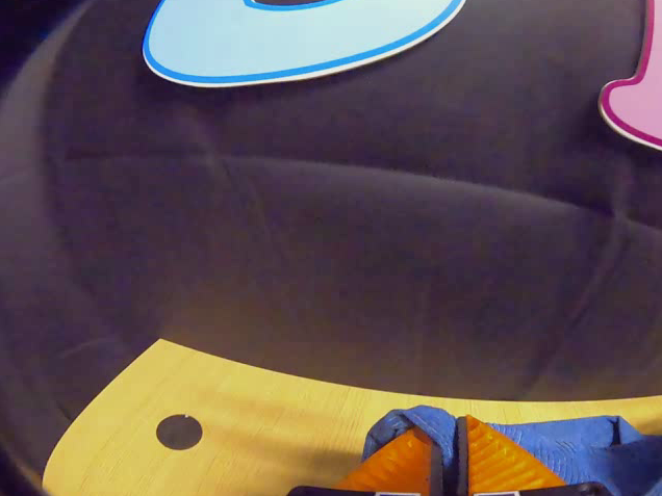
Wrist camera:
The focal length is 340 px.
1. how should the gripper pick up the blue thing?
pinch a fold of the cloth between the fingers and lift it gently.
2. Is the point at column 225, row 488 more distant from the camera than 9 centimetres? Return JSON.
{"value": true}
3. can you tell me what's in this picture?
a gripper with orange fingers is at a blue cloth on a light wooden surface, with a big dark covering behind it and parts of a light blue and a pink cutout shape at the top.
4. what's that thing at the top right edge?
part of a pink cutout shape
